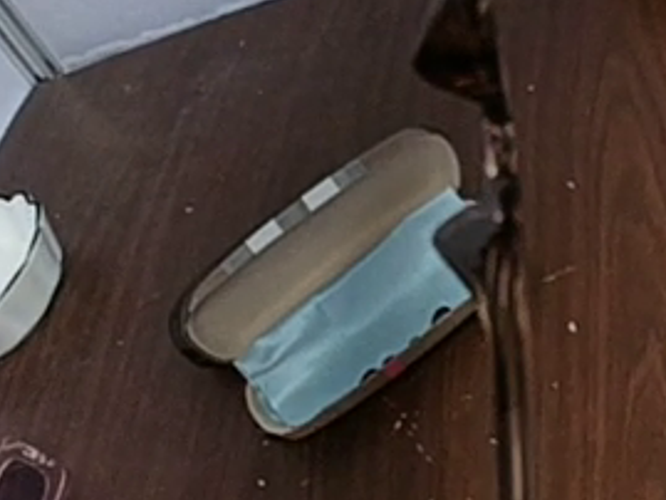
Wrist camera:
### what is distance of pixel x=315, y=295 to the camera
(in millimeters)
414 mm

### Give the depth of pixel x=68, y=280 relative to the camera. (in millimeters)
593 mm

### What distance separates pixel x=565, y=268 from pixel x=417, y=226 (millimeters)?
77 mm

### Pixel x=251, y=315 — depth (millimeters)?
404 mm

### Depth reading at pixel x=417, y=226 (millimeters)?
415 mm

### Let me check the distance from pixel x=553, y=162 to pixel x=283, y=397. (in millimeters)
190 mm

